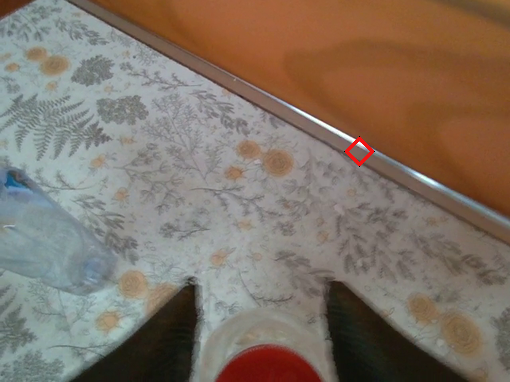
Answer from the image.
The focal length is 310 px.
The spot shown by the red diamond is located 34.5 cm from the end effector's fingertips.
